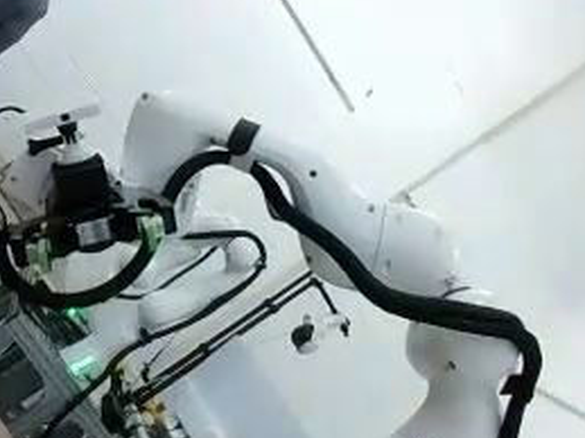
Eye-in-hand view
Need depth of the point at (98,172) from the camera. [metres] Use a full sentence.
The distance from the camera to the point at (98,172) is 0.771 m.
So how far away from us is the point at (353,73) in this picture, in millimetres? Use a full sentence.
The point at (353,73) appears at a camera distance of 4227 mm.
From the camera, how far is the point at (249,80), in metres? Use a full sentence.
The estimated depth of the point at (249,80) from the camera is 4.145 m.
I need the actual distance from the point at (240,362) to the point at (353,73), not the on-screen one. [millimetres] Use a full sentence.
The point at (240,362) and the point at (353,73) are 2024 mm apart.
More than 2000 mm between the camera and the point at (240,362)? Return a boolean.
True
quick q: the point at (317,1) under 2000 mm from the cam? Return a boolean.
False
